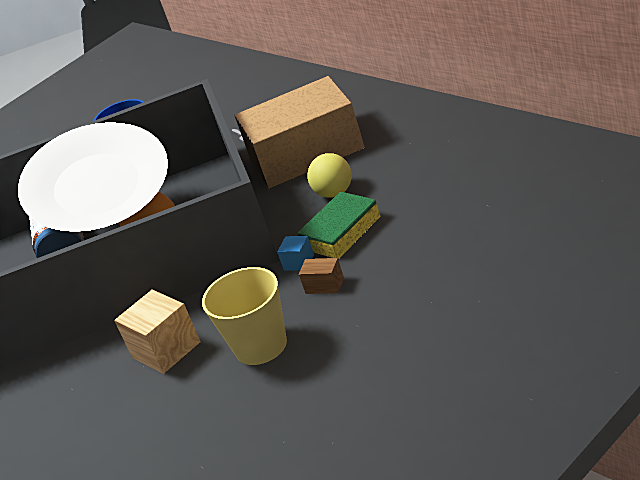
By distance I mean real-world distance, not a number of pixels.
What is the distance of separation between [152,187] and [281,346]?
0.314 meters

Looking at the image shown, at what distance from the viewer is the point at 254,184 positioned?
1.669 meters

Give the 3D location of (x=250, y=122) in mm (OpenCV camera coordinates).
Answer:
(-93, -158, 1655)

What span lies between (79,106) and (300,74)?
38.4 cm

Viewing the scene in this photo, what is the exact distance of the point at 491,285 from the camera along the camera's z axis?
1363 millimetres

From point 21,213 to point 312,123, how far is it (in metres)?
0.433

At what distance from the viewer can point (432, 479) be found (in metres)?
1.160

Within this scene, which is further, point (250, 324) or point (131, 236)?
point (131, 236)

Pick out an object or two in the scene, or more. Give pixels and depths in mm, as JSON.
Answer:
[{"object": "cup", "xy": [252, 328], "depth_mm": 1322}]

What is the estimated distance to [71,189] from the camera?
1.590 meters

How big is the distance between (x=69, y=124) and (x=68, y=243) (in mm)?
424

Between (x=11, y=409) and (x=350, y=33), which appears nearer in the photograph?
(x=11, y=409)

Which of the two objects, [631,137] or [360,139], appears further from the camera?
[360,139]

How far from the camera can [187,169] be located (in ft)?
5.723

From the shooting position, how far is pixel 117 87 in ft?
6.656

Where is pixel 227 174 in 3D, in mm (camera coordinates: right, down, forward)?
(-128, -91, 1703)

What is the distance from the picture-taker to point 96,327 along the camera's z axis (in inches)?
58.84

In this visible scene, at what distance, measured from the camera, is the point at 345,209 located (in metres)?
1.510
